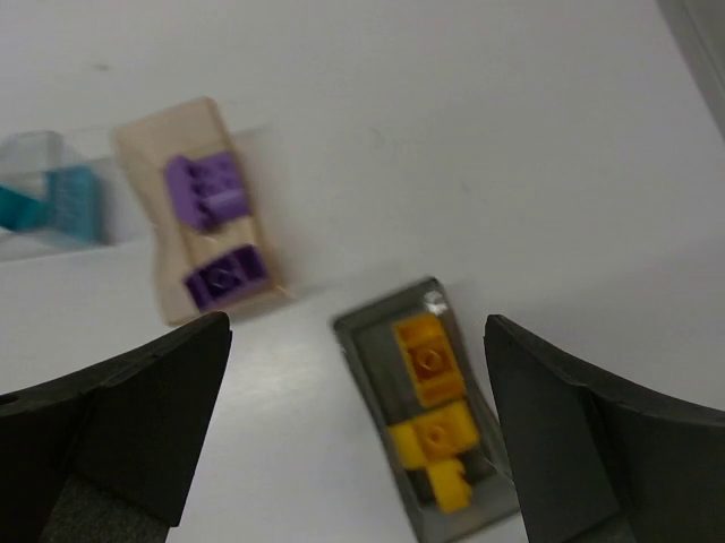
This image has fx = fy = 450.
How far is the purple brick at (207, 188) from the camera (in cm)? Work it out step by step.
True size: about 5.6 cm
Endpoints: (171, 200), (240, 178)
Size in the image = sqrt((240 - 171)^2 + (200 - 178)^2) = 72 px
Depth = focal length * true size / size in the image = 450 * 5.6 / 72 = 35.0 cm
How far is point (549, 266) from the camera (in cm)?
37.0
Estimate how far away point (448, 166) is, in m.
0.390
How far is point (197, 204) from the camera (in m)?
0.353
